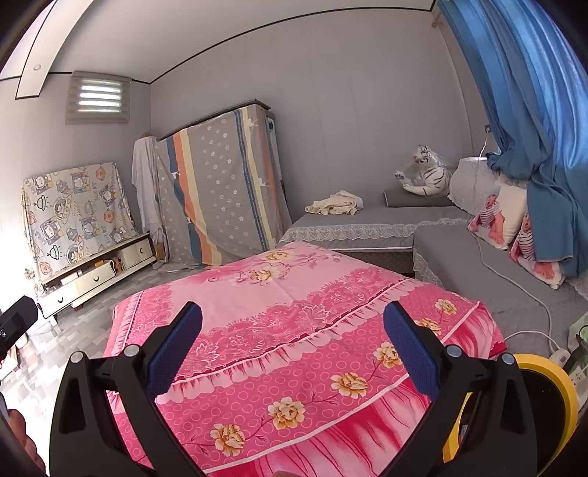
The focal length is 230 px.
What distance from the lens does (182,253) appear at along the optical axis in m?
2.59

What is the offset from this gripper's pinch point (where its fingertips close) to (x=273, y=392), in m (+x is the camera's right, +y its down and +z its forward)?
(-0.030, 0.172, 0.125)

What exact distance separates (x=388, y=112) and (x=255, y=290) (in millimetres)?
2325

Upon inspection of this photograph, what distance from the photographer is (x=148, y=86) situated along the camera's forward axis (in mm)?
2580

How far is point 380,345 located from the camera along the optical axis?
30.1 centimetres

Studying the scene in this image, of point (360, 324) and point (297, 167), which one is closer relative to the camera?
point (360, 324)

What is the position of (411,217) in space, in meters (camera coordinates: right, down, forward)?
(0.890, -0.163, 1.556)

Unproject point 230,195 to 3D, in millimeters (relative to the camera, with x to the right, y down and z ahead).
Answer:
(-645, -435, 2193)

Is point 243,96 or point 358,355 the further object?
point 243,96

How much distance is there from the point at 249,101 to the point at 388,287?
2133 millimetres

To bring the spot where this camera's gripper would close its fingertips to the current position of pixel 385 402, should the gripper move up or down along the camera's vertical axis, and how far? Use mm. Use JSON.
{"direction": "down", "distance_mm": 163}

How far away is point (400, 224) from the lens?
56.09 inches

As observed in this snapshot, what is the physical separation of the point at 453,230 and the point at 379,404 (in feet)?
4.24

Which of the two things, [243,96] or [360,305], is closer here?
[360,305]

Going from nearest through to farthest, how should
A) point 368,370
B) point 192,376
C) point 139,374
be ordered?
point 139,374
point 368,370
point 192,376

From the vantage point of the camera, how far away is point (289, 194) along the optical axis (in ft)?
8.38

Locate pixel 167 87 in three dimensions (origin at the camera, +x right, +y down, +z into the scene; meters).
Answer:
(-2.023, -2.402, 2.552)

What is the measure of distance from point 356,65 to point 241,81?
141.3cm

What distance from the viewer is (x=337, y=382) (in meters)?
0.25

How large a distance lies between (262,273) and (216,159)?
1858 mm

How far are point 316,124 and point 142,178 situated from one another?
237.2 centimetres

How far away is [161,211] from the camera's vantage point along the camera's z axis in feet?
8.31

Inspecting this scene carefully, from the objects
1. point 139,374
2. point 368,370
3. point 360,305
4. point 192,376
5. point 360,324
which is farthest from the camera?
point 360,305

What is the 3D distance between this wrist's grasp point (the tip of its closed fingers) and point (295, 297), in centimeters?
39.6

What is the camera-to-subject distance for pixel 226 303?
523 mm

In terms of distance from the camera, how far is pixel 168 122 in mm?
2709

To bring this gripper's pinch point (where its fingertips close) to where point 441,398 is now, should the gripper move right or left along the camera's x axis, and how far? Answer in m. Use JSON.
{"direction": "right", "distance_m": 0.041}
